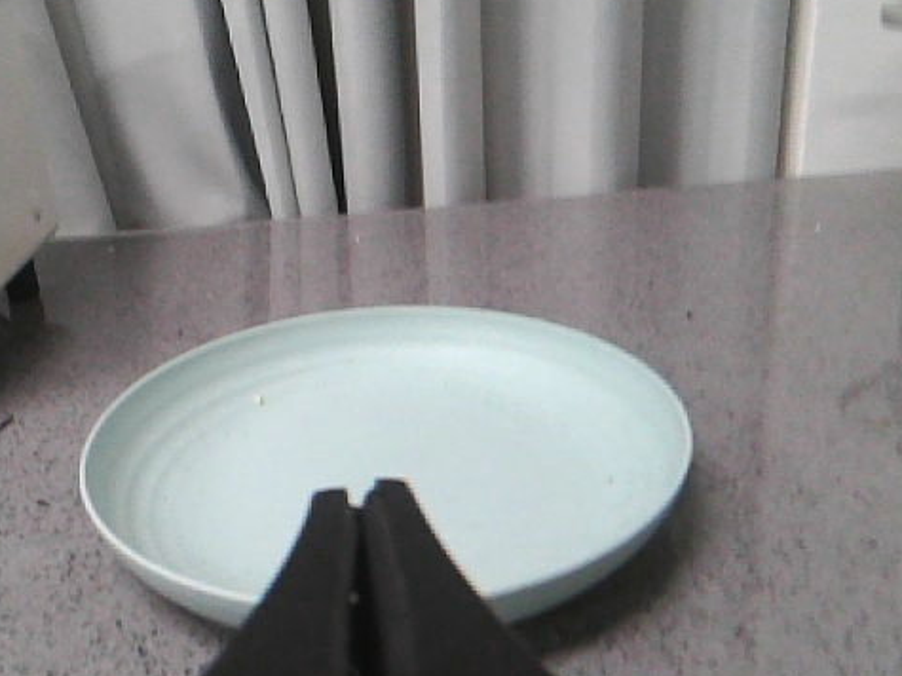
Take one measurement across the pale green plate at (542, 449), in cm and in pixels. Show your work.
Actual span ≈ 18.9 cm
Edges: (82, 470), (689, 458)
Span in the image = √((689 − 82)² + (470 − 458)²) = 607 px
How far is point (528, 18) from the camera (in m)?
0.662
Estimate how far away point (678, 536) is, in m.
0.287
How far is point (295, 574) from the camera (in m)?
0.090
